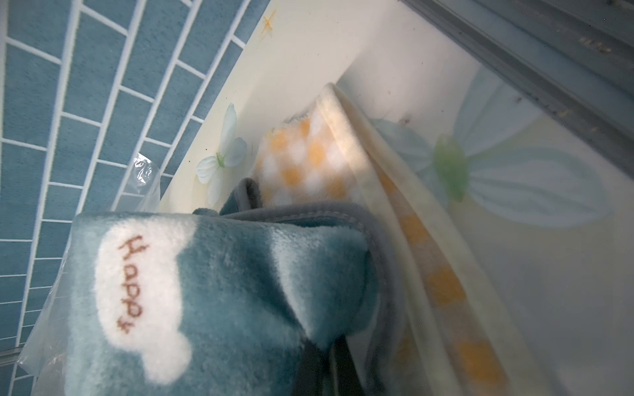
In the real scene, the point at (106, 174) and the point at (463, 16) are separated by 47.1 cm, point to point.
From the camera's viewpoint, the farther of the point at (415, 70) and the point at (505, 214) is the point at (415, 70).
The camera depth at the point at (439, 108) is 11.6 cm.
